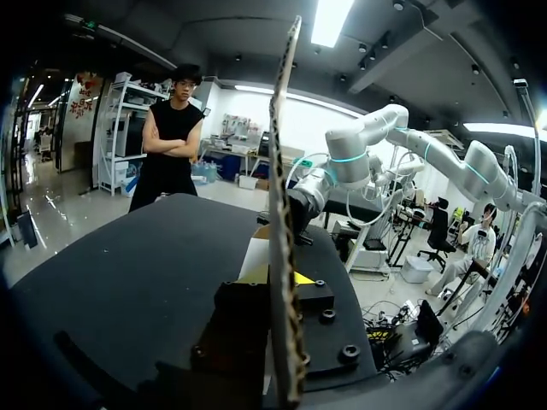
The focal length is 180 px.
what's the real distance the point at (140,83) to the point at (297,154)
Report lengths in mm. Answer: 3964 millimetres
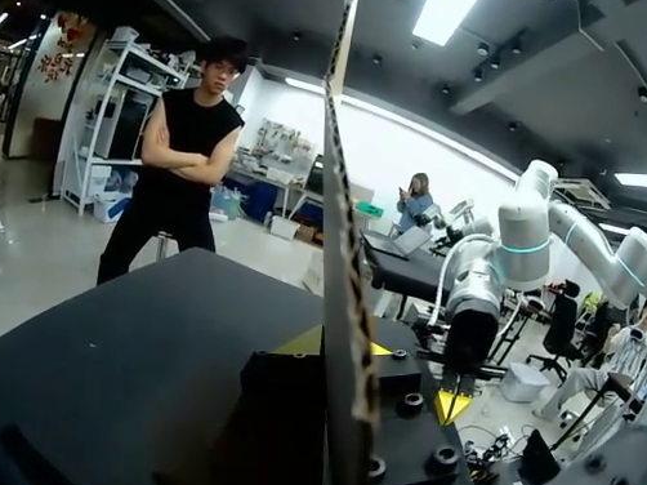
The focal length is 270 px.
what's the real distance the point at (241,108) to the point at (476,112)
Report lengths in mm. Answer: 4041 millimetres
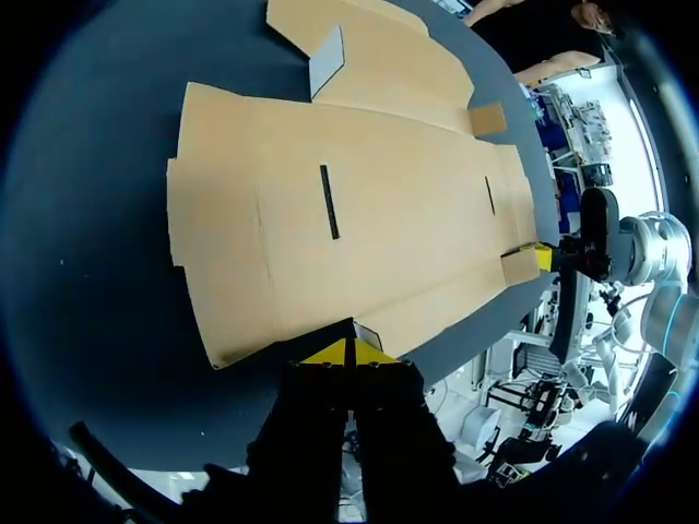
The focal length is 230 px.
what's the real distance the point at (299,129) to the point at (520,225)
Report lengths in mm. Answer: 275 millimetres
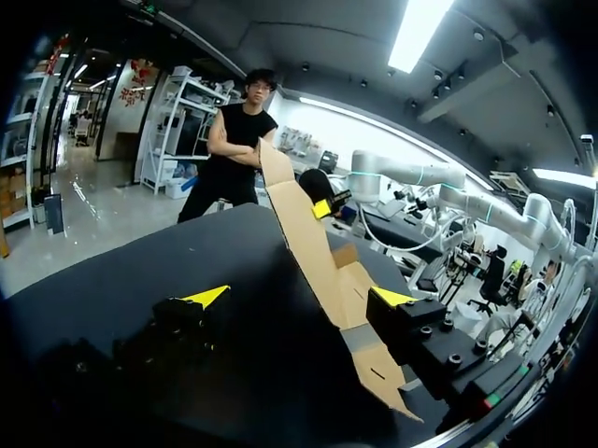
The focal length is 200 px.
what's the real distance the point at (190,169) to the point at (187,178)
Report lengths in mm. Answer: 170 millimetres
